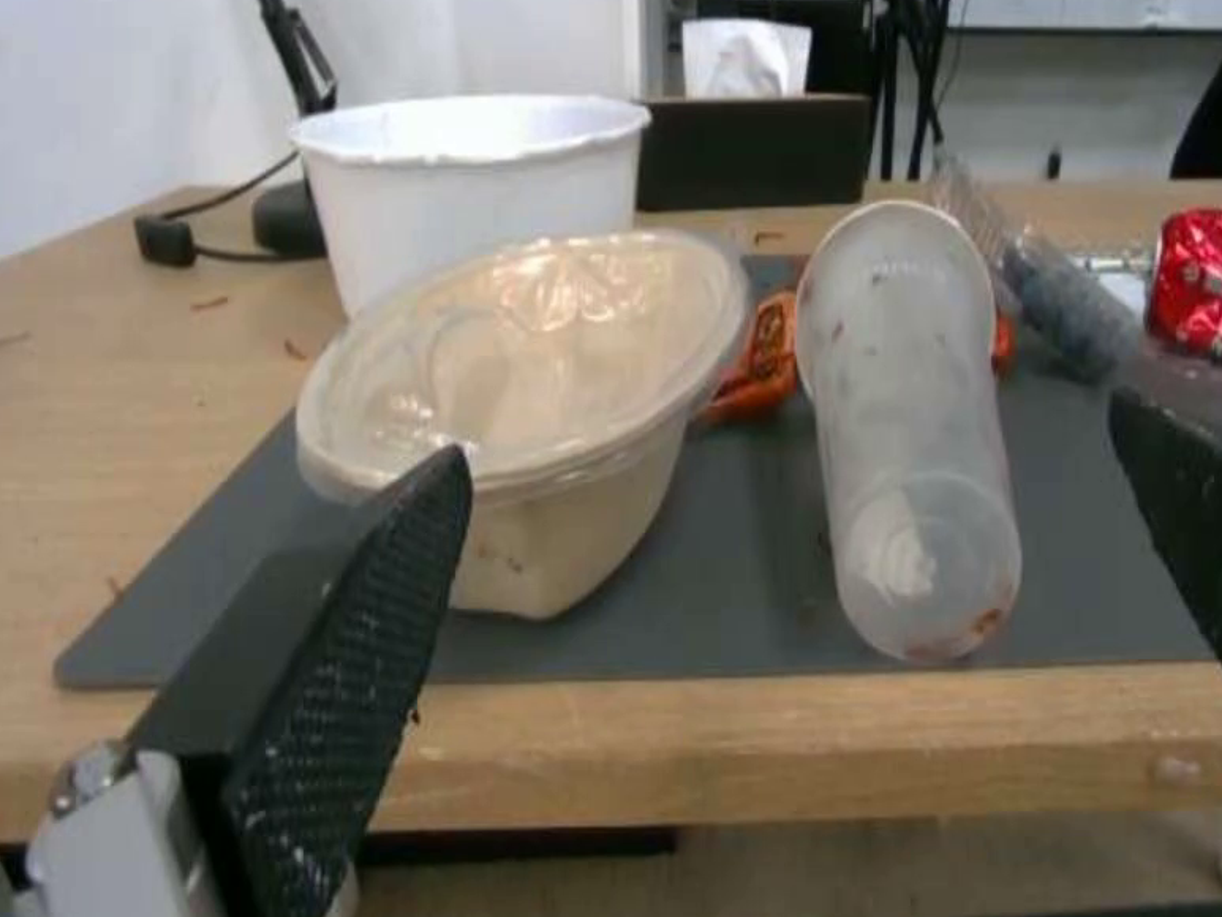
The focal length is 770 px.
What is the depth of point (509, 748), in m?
0.22
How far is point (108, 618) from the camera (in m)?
0.27
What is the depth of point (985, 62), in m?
2.72
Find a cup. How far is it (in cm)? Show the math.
Location: (908, 433)
Edge pixels: (816, 442), (999, 422)
Size in pixels = √((999 − 816)² + (442 − 422)²) = 184 px
True size ≈ 6.1 cm
Depth = focal length × true size / size in pixels = 770 × 6.1 / 184 = 25.5 cm
